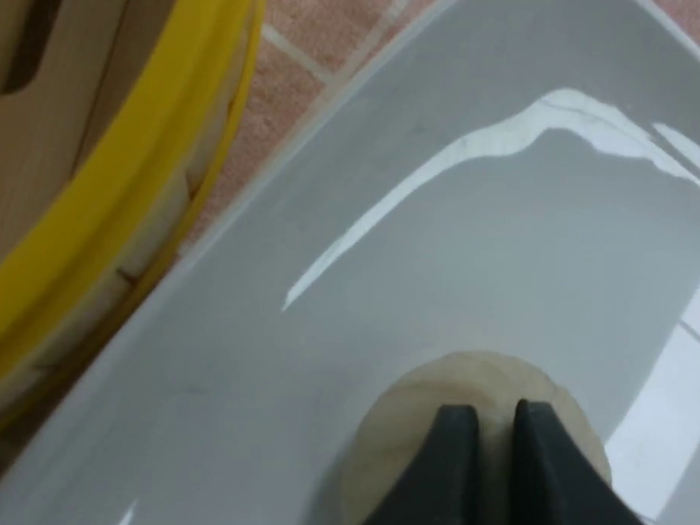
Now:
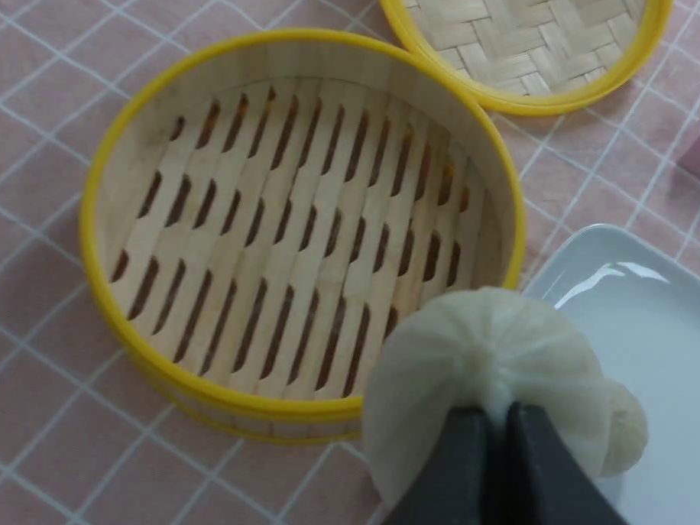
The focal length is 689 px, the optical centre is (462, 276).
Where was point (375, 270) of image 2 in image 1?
out of view
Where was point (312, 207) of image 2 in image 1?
out of view
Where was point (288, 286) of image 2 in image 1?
out of view
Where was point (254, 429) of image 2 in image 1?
out of view
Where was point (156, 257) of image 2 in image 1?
out of view
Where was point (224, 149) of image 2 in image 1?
out of view
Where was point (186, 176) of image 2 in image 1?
out of view
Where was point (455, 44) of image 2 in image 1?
out of view
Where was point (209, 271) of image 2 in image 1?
out of view
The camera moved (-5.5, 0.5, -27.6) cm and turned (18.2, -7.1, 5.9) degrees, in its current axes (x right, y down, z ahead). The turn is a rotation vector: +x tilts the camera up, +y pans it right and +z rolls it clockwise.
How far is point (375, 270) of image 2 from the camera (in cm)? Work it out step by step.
In image 1: out of view, so can't triangulate
Depth ≈ 38.5 cm
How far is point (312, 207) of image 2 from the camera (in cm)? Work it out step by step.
In image 1: out of view, so can't triangulate
Depth ≈ 39.3 cm
